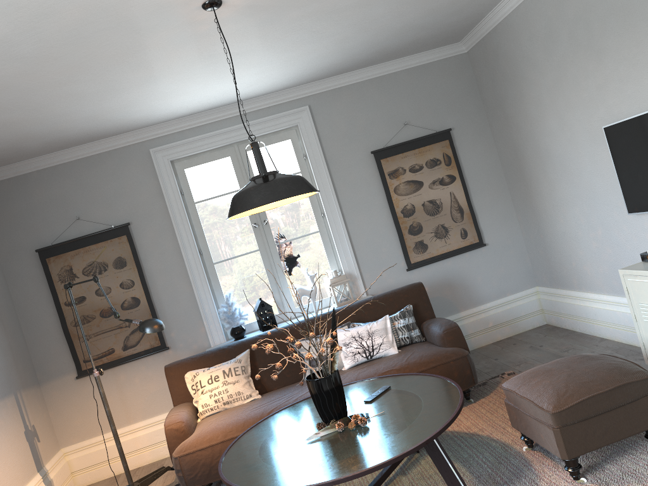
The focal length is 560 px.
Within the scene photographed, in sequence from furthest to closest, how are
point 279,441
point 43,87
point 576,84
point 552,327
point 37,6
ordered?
point 552,327, point 576,84, point 43,87, point 279,441, point 37,6

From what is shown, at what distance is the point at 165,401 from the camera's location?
4828 millimetres

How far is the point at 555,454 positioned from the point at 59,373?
3.93 m

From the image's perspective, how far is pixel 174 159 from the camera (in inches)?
192

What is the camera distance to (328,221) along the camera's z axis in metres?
5.03

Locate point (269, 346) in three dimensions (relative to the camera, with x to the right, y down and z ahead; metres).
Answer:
(-0.27, 0.54, 2.81)

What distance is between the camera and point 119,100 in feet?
12.7

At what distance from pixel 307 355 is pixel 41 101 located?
7.52 ft

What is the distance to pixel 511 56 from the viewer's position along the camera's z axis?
4.55 metres

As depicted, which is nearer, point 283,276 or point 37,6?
point 37,6

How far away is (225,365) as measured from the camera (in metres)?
4.16

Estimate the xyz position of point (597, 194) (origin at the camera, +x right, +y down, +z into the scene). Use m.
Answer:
(1.96, -0.32, 4.02)

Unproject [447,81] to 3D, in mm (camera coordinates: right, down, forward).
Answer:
(1144, -1464, 5218)

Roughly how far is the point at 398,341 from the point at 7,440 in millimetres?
2868

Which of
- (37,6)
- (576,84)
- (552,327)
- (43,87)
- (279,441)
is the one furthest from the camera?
(552,327)

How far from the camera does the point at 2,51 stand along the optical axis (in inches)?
106

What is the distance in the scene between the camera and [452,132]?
5.22 meters

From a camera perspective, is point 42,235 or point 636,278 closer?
point 636,278

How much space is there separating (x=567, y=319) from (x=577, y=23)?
246cm

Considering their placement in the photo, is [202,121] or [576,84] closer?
[576,84]

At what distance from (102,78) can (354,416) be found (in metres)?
2.46

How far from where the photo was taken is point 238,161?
4988 mm

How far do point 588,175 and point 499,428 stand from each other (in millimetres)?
1935
